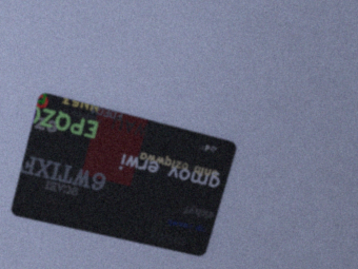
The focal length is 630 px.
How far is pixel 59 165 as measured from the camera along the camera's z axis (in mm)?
269

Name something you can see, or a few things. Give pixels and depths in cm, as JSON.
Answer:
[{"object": "card", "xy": [121, 175], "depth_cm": 27.2}]

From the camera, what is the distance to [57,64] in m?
0.262

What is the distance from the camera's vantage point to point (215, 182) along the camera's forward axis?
10.84 inches

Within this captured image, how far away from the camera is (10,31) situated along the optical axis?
258 mm

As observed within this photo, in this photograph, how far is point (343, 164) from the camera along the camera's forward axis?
280 millimetres

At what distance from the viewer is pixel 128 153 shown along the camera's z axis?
0.886 feet

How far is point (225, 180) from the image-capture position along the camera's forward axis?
0.905 feet

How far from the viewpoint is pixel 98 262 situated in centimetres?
27.9
